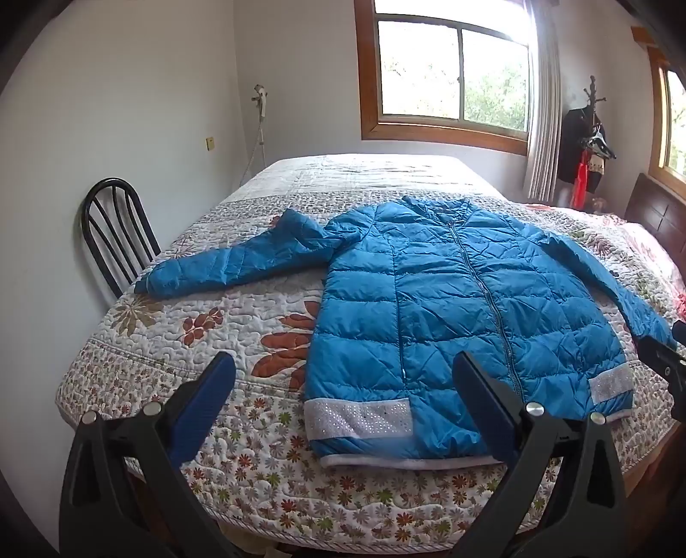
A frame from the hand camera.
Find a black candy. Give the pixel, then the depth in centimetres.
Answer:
No black candy visible.
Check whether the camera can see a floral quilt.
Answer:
Yep.
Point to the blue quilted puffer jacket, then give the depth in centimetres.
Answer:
(450, 309), 31 cm
